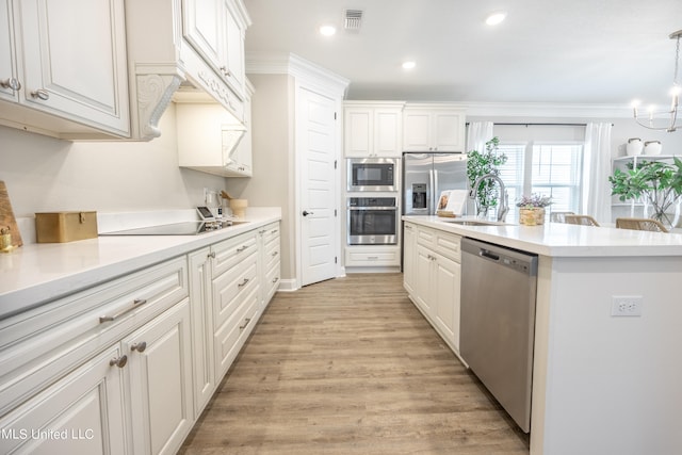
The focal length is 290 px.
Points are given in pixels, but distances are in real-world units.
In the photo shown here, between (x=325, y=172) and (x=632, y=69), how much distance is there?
4.13m

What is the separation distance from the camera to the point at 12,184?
1116mm

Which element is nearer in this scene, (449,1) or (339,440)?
(339,440)

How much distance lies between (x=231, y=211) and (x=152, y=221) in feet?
4.60

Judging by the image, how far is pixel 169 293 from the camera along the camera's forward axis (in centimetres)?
105

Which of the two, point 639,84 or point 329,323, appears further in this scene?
point 639,84

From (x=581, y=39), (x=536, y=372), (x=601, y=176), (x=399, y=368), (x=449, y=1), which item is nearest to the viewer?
(x=536, y=372)

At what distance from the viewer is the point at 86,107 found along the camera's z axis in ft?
3.63

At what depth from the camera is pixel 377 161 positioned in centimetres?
429

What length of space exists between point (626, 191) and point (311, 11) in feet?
16.8

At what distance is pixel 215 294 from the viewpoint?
1.44m

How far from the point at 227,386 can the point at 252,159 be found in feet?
8.11

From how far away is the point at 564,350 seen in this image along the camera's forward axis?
1089 millimetres

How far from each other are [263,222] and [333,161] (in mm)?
1771

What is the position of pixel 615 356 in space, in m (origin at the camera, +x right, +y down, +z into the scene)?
(1.05, 0.49, 1.10)

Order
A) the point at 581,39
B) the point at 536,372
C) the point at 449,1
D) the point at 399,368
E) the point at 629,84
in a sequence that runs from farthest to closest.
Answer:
the point at 629,84 → the point at 581,39 → the point at 449,1 → the point at 399,368 → the point at 536,372

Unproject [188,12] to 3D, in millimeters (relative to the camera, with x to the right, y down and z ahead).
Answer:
(-760, -1069, 1430)

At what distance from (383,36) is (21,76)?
2.92 meters

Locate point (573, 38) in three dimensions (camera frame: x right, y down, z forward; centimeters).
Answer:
(239, -194, 296)

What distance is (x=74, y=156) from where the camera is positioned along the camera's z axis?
1385 mm

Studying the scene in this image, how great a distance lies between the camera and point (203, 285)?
51.6 inches

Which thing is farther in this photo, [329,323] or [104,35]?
[329,323]

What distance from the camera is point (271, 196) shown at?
3457 millimetres
